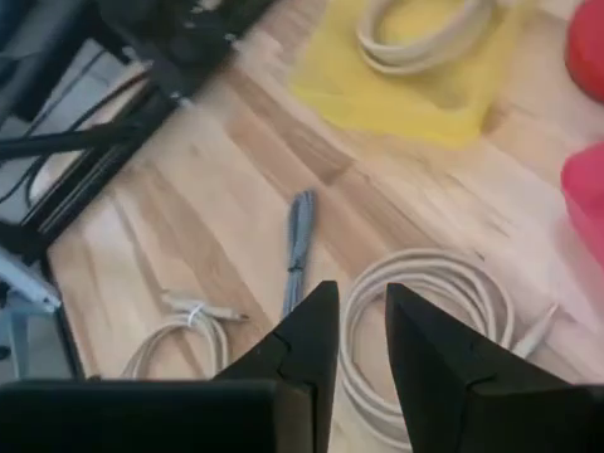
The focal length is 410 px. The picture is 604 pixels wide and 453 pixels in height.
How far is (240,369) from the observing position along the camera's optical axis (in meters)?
0.063

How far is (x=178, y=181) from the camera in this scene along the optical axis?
21.55 inches

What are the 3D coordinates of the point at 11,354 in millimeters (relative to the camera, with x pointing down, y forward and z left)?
(181, 600, 410)

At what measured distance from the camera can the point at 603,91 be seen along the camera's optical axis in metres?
0.309

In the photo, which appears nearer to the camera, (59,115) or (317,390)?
(317,390)

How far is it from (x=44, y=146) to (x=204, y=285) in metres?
0.292

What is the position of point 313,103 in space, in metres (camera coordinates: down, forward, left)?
(-0.123, 0.413, -0.013)

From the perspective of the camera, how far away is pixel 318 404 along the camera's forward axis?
0.067 metres

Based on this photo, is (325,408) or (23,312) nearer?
(325,408)

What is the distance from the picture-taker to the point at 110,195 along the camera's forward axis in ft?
2.007

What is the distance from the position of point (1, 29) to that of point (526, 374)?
105.7cm

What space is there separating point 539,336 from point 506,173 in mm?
137

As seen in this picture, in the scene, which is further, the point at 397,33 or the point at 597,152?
the point at 397,33

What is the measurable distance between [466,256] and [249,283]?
21.8 centimetres

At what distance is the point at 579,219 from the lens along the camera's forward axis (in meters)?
0.295

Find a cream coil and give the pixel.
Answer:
[424, 32]

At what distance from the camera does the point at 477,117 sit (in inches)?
13.80

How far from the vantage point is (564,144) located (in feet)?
1.067
